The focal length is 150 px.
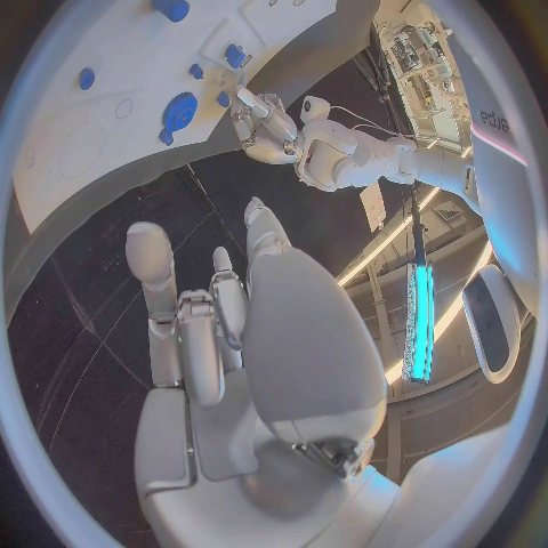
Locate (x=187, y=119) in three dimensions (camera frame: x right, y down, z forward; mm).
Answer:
(-134, -204, 183)

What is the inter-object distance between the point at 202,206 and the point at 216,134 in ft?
1.965

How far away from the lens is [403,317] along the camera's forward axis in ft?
6.976

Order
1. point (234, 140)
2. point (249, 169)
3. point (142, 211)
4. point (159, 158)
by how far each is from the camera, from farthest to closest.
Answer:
point (249, 169), point (142, 211), point (234, 140), point (159, 158)

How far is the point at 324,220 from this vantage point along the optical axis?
3.478 feet

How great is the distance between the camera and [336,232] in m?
1.093

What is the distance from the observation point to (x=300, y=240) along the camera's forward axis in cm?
108.9

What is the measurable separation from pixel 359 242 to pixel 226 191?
1066mm

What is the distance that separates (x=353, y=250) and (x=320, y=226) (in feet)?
1.166

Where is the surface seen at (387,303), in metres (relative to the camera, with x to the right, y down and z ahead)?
(2.255, 0.451, 2.394)

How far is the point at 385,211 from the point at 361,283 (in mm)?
2021

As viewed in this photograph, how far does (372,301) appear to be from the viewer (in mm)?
2506

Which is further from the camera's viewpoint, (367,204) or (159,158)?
(367,204)

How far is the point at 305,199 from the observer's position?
1002 millimetres

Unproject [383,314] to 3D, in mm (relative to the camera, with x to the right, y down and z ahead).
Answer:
(1834, 529, 2042)

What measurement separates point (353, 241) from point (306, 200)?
484mm

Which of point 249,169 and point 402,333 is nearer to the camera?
point 249,169

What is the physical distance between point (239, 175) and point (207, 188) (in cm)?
22.1

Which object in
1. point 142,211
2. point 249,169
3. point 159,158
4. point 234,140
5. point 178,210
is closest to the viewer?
point 159,158

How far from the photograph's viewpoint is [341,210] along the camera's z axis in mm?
1045

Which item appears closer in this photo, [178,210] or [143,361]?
[143,361]

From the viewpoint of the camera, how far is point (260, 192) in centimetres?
96.0

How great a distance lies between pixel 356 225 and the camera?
42.87 inches
